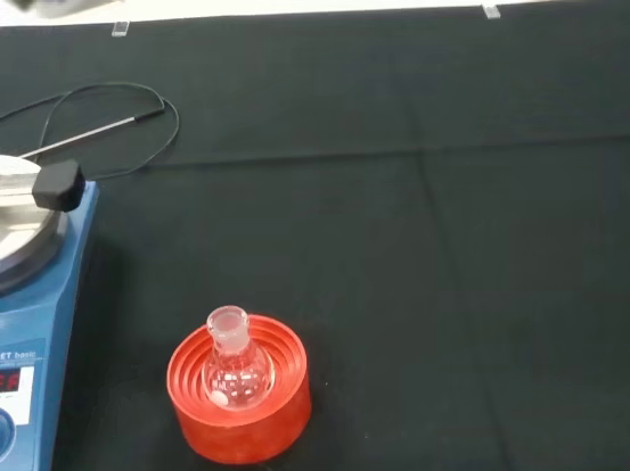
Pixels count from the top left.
estimated width of the round-bottom flask ... 4.1 centimeters
length (the round-bottom flask) ... 6.9 centimeters
sensor-to-tabletop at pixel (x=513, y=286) distance ... 59.5 centimeters
Distance (the tabletop at pixel (x=513, y=286), the round-bottom flask at pixel (x=237, y=370)) ... 25.6 centimeters
the round-bottom flask depth from viewpoint ... 45.9 centimeters
